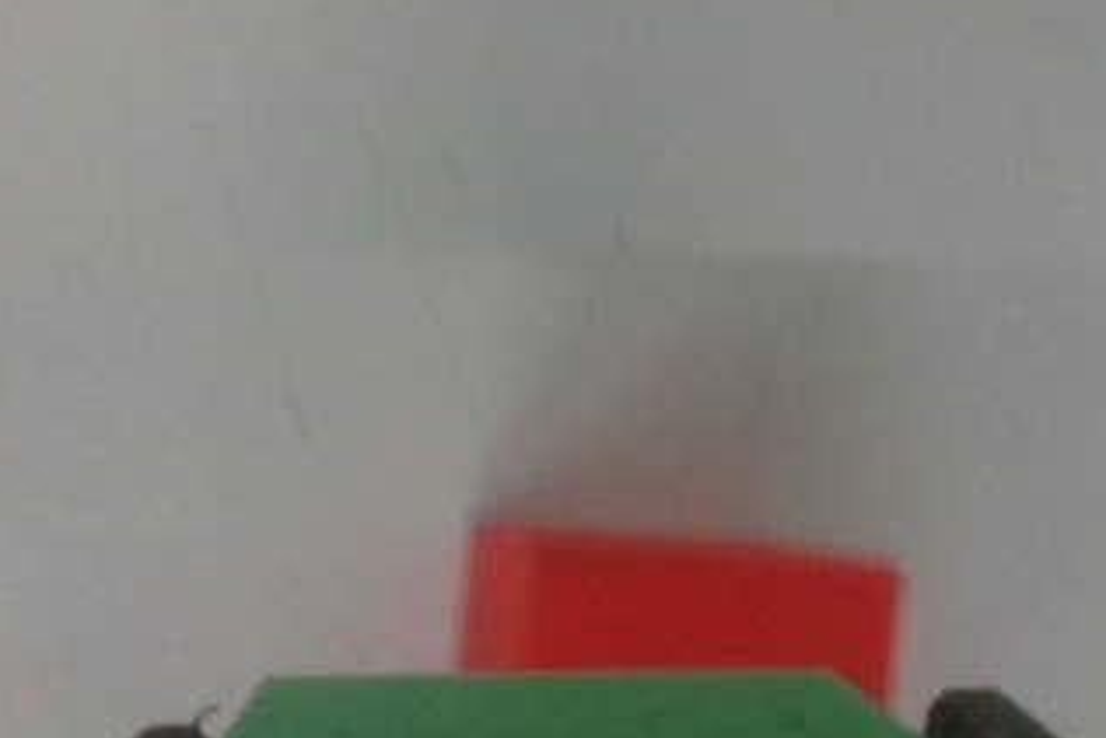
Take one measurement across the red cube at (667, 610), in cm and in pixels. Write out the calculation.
True size: about 6.8 cm
Endpoints: (467, 595), (896, 628)
Size in pixels = sqrt((896 - 467)^2 + (628 - 595)^2) = 430 px
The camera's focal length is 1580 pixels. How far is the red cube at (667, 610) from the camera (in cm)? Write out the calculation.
Depth = focal length * true size / size in pixels = 1580 * 6.8 / 430 = 25.0 cm
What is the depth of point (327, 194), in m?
0.24
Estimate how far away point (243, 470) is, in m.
0.24
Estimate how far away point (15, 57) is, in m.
0.23
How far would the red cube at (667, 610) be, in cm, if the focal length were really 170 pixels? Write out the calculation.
Depth = focal length * true size / size in pixels = 170 * 6.8 / 430 = 2.7 cm
